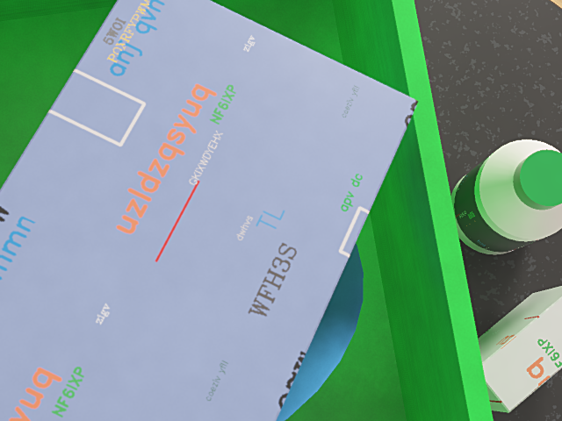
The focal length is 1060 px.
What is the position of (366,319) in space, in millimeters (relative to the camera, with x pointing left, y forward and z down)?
(-52, 641, 66)

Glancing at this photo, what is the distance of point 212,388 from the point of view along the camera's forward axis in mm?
395

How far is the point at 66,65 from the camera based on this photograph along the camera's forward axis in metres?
0.654

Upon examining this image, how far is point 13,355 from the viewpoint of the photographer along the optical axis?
38.7cm

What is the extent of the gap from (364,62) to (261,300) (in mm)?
222

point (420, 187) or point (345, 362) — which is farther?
point (345, 362)

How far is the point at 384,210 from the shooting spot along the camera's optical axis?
60.0 cm

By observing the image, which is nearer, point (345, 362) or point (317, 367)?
point (317, 367)

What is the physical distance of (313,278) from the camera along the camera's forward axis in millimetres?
417

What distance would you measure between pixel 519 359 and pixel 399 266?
0.080 metres

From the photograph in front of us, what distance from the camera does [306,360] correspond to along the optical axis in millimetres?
519

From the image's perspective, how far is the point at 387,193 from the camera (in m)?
0.582

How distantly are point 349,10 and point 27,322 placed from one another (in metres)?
0.303

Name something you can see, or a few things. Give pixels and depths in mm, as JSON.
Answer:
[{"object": "box", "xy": [538, 341], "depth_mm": 559}, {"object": "bottle", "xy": [515, 197], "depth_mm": 562}]

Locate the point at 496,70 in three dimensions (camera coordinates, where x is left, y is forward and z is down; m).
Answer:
(-0.137, 0.673, -0.089)

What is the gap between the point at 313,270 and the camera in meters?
0.418

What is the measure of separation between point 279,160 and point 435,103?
258 millimetres
